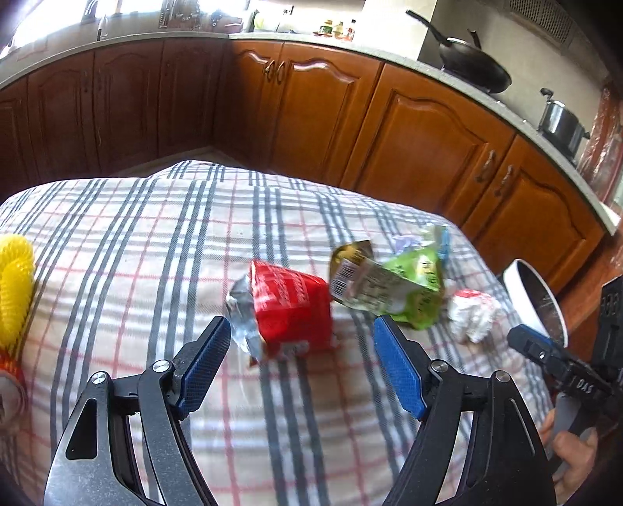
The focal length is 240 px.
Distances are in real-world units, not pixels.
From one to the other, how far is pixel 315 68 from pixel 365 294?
89.2cm

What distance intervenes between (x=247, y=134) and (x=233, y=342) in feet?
3.82

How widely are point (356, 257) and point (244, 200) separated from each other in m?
0.15

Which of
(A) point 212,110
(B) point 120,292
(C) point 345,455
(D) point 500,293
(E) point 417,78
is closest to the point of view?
(C) point 345,455

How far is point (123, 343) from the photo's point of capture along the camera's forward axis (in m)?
0.13

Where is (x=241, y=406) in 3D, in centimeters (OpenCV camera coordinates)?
(-3.6, 9.3, 12.5)

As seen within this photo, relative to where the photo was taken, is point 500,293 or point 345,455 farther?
point 500,293

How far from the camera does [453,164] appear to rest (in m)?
0.57

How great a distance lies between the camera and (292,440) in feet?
0.38

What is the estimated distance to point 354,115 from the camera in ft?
2.33

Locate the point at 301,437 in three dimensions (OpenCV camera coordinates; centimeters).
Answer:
(0.0, 11.2, 11.8)

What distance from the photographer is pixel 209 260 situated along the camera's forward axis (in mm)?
198

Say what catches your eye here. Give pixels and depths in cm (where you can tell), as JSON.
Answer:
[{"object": "red wrapper", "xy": [290, 307], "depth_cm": 12.3}, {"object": "checked tablecloth", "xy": [155, 249], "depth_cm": 19.0}, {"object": "yellow scrubber", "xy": [15, 280]}]

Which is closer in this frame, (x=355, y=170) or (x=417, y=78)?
(x=417, y=78)

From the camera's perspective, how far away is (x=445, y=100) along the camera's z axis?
0.49m

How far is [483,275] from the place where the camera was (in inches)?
10.73

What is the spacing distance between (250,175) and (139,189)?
23.0 centimetres

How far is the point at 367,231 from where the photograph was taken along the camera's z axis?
0.28m
